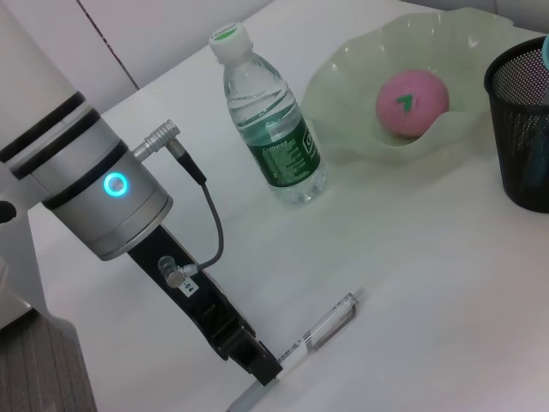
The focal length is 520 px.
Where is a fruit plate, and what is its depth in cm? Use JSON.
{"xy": [455, 45], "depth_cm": 55.4}
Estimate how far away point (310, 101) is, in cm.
54.3
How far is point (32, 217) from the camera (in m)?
0.717
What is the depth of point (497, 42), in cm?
51.2
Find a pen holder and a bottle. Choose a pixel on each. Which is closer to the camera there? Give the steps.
Pen holder: at (517, 77), depth ≈ 39.6 cm
Bottle: at (263, 107), depth ≈ 44.8 cm
Compare the depths: 39.6 < 44.8
Closer to the camera: pen holder
